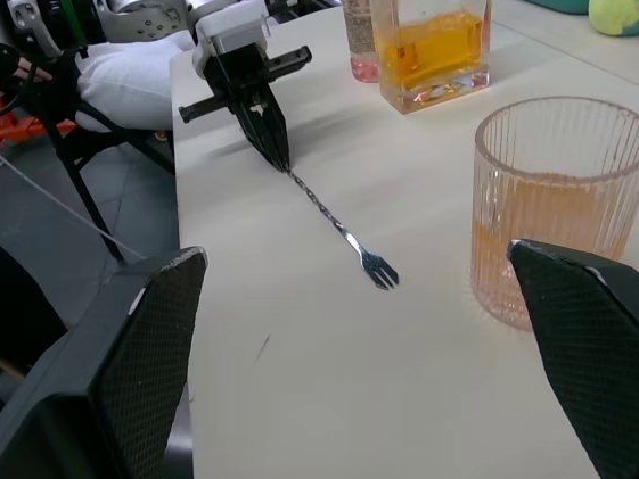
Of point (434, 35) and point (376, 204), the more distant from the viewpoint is point (434, 35).
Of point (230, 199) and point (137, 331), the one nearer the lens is point (137, 331).
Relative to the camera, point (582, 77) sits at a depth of 396 mm.
